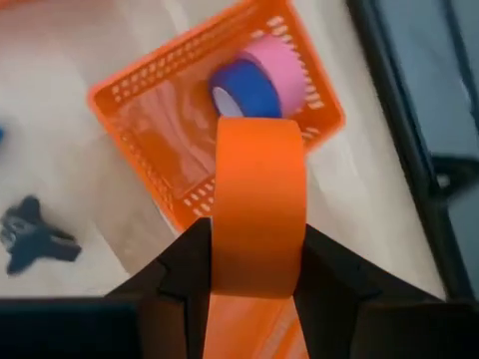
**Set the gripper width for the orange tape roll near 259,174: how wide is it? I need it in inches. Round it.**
1 in

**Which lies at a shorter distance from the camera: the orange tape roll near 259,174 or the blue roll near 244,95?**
The orange tape roll is closest.

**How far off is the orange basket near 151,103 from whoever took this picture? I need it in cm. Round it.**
Depth: 25 cm.

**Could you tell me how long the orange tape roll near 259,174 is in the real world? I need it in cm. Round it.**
Approximately 5 cm.

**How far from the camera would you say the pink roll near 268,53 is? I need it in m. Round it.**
0.22 m.

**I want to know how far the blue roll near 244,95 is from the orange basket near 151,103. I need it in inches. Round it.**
I'd say 3 in.

